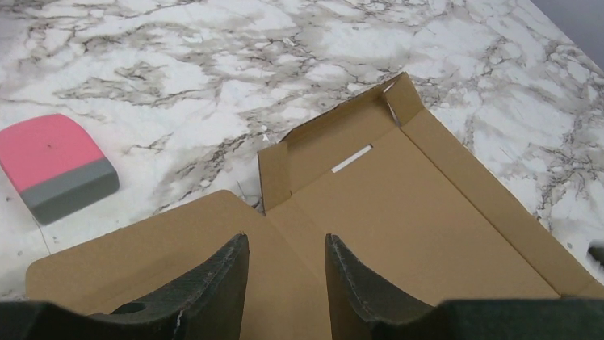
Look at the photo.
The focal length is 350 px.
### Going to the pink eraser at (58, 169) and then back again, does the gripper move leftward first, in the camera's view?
Yes

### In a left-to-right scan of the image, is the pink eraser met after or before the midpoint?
Before

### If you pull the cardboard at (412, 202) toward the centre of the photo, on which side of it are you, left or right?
Left

